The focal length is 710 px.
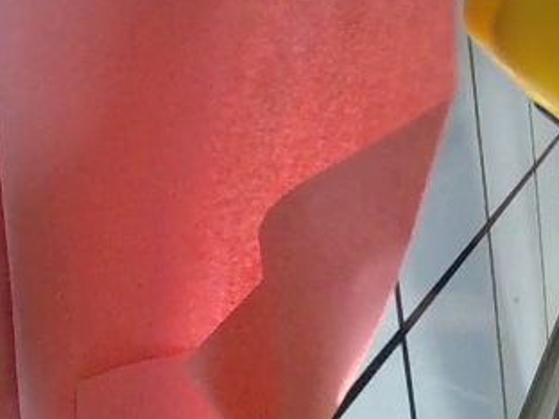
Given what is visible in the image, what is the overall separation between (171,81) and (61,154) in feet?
0.09

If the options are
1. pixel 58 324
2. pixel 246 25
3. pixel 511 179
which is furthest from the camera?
pixel 511 179

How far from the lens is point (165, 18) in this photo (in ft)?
0.37

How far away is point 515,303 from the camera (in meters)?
0.33

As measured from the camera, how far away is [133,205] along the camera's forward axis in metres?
0.11

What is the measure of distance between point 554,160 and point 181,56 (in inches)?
13.85

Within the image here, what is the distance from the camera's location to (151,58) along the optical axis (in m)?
0.11

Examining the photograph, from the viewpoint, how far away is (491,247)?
0.29 metres

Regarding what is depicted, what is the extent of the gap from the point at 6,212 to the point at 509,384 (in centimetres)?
27.4

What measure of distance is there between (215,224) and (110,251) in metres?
0.02

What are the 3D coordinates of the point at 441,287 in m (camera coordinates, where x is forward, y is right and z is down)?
(0.233, 0.053, 0.026)

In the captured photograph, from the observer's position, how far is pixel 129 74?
0.351ft

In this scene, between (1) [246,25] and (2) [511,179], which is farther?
(2) [511,179]

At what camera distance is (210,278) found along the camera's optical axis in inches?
4.79

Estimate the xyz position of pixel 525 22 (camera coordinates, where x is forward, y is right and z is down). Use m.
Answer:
(0.069, 0.024, -0.018)

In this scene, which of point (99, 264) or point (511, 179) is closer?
point (99, 264)

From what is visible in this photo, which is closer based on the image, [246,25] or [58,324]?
[58,324]

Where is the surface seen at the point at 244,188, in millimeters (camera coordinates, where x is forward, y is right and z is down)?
(128, -6, -4)

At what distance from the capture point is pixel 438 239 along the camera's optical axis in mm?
231

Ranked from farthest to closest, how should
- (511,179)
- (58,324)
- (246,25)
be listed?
(511,179), (246,25), (58,324)

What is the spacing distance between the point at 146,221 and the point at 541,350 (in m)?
0.32

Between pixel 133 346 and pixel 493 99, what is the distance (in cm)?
22.9

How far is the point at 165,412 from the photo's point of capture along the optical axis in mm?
113
